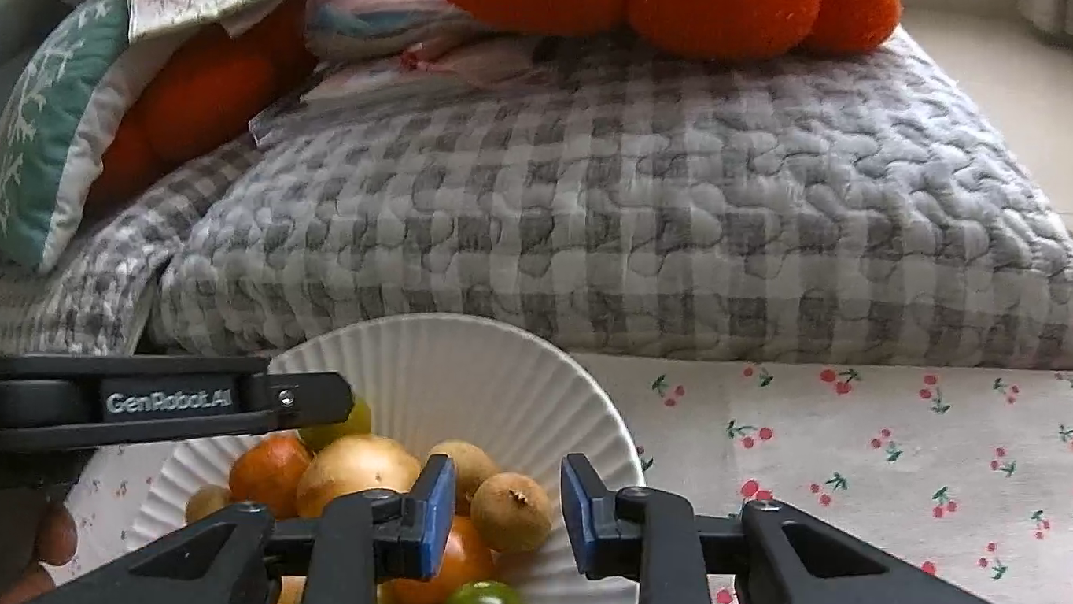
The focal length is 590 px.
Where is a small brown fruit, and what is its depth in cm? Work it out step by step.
Pixel: (510, 513)
Opposite edges: (470, 512), (550, 512)
Span in pixels = 550 − 470 = 80 px
Actual span ≈ 2.4 cm
Distance from the camera = focal length × actual span ÷ span in pixels = 590 × 2.4 ÷ 80 = 17.7 cm
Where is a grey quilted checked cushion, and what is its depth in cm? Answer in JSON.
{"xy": [813, 210], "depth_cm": 21.2}
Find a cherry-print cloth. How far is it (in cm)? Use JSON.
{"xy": [991, 480], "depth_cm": 15.7}
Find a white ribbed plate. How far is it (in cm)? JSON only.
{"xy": [489, 385], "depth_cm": 22.1}
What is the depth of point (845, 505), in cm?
17.5
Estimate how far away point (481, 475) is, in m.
0.189
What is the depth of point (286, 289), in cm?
30.0
